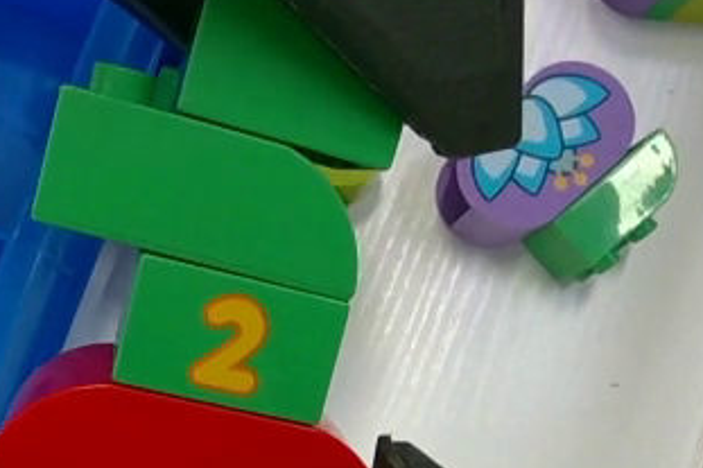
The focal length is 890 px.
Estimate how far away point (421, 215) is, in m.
0.308
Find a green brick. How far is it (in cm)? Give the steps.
Pixel: (168, 338)
Edges: (127, 316), (334, 366)
Size in pixels = √((334 − 127)² + (366 − 316)²) = 213 px
Real size ≈ 3.1 cm
Distance = focal length × real size / size in pixels = 890 × 3.1 / 213 = 13.0 cm
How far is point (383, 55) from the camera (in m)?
0.111
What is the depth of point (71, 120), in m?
0.119
